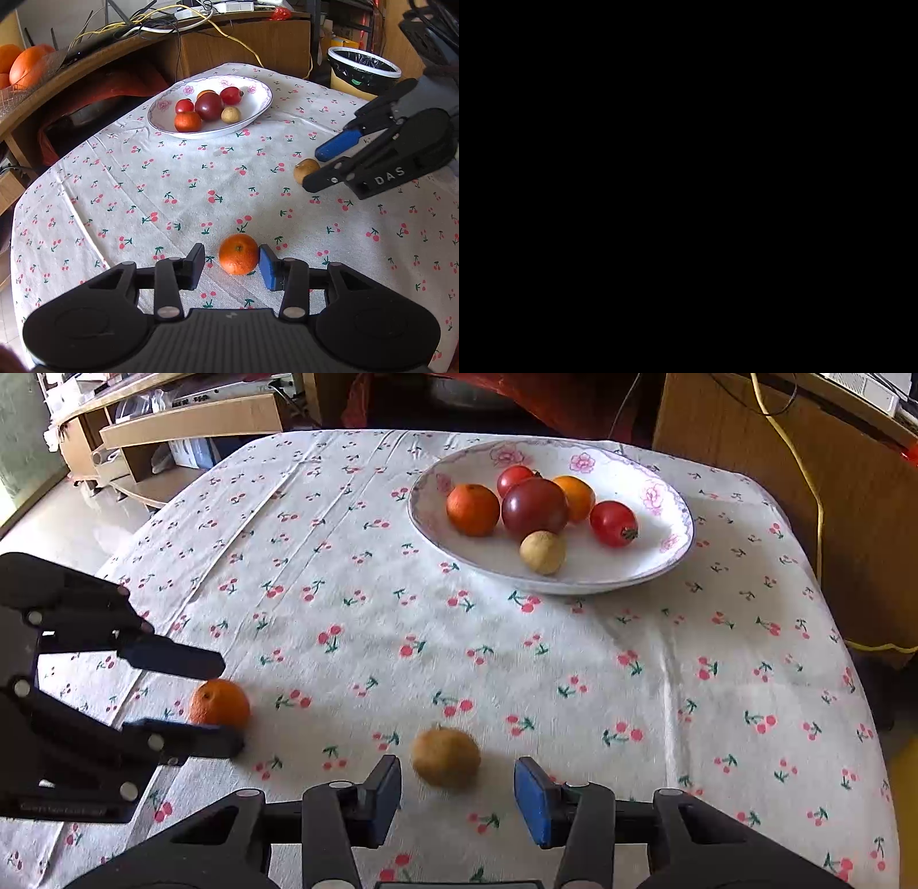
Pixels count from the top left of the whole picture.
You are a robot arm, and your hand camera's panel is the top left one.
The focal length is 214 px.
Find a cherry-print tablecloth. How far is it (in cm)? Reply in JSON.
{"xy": [144, 195], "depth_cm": 21.7}
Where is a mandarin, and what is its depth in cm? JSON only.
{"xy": [238, 253], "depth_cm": 13.6}
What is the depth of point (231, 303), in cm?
14.2
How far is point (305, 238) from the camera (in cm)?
17.0
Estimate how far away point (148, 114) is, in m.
0.268
